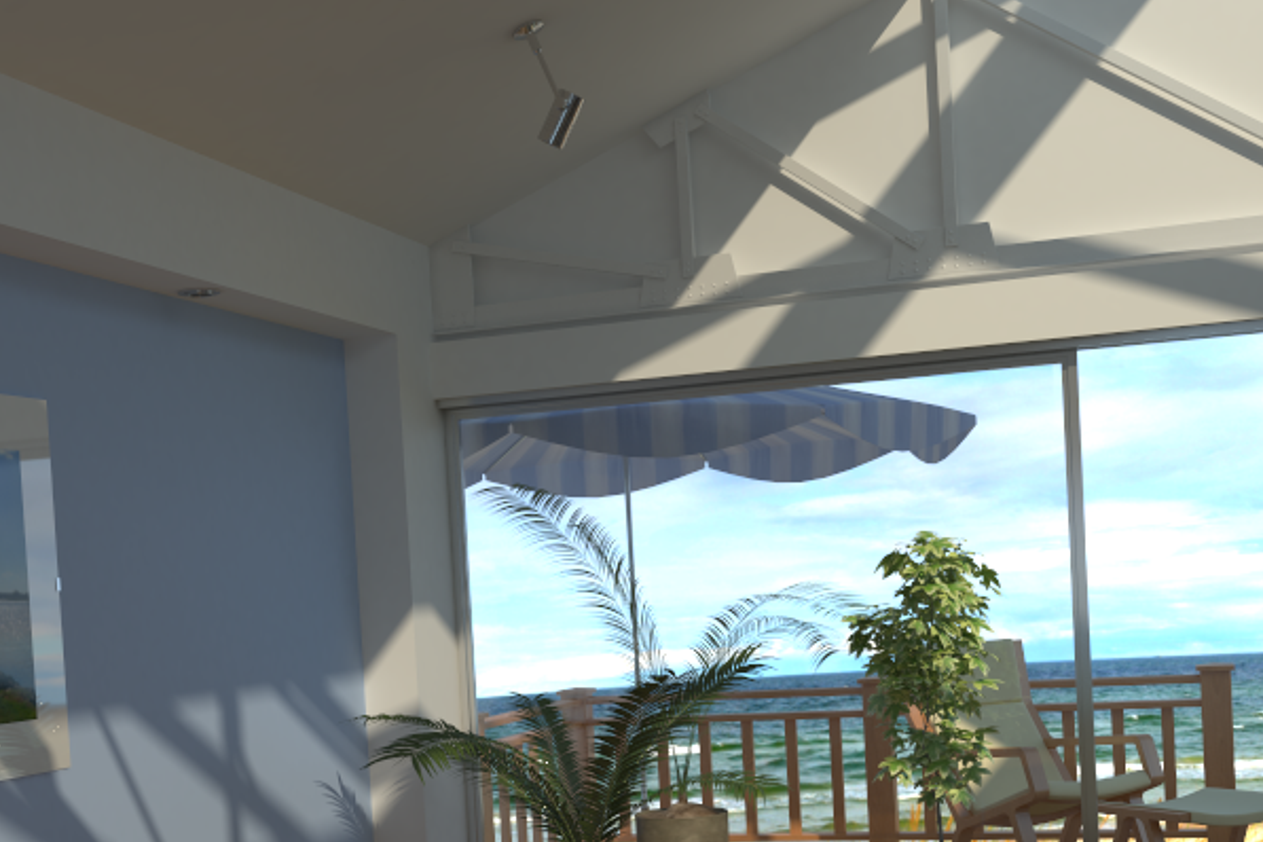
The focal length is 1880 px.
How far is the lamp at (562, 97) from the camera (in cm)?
529.7
